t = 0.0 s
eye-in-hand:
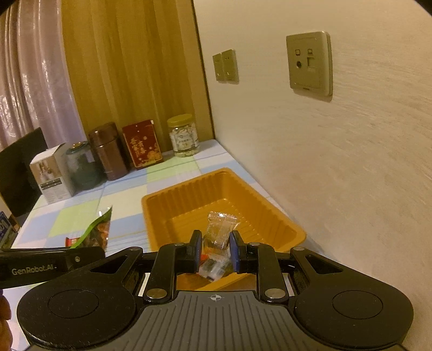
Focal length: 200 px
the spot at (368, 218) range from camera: 7.7 in
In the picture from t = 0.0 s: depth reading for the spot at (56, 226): 19.3 in
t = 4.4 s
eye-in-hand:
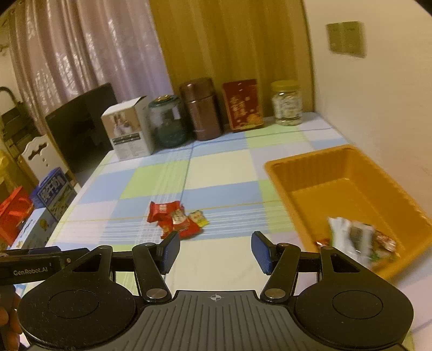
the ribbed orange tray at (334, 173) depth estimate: 14.3 in
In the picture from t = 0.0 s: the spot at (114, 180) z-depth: 26.6 in
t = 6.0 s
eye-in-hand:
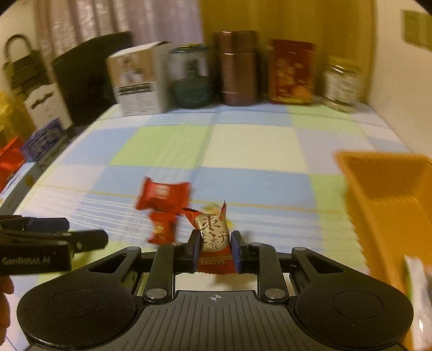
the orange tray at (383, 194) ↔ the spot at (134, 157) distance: 16.4 in
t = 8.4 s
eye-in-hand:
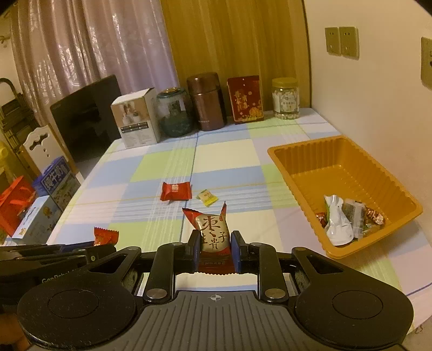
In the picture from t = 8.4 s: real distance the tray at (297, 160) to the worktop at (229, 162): 6.8 in
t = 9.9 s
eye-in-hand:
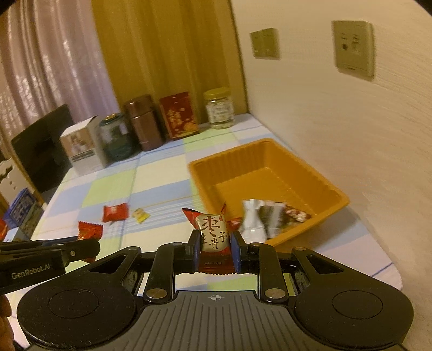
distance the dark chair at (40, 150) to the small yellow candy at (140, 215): 32.3 in
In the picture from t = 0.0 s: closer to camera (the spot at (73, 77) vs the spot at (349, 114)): The spot at (349, 114)
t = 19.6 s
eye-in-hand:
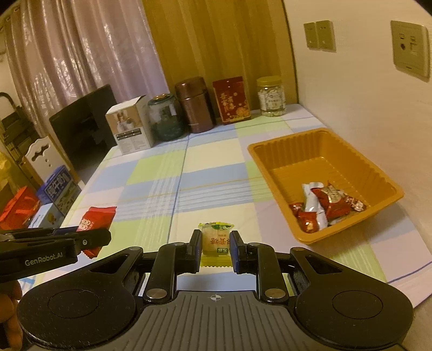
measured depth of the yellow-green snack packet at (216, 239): 5.3 in
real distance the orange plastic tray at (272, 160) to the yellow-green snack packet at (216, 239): 13.7 in
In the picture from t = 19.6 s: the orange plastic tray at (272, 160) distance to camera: 17.4 in
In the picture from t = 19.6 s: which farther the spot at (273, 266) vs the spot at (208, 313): The spot at (273, 266)
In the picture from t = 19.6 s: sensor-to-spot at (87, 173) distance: 40.5 in
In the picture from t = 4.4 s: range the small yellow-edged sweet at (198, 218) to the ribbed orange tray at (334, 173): 11.4 in
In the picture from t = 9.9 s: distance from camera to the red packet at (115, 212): 17.3 in
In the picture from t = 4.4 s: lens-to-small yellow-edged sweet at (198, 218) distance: 14.6 in
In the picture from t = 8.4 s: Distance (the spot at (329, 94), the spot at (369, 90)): 8.8 in
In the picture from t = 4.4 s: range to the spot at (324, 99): 22.2 in
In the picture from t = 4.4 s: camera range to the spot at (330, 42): 15.3 in
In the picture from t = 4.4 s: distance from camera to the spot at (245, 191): 16.2 in
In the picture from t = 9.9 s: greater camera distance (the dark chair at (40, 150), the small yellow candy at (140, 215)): The dark chair
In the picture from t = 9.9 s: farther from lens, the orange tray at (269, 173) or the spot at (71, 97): The spot at (71, 97)
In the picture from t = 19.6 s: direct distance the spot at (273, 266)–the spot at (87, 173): 48.3 in
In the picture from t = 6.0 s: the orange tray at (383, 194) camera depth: 8.2 in
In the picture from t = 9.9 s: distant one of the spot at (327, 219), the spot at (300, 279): The spot at (327, 219)
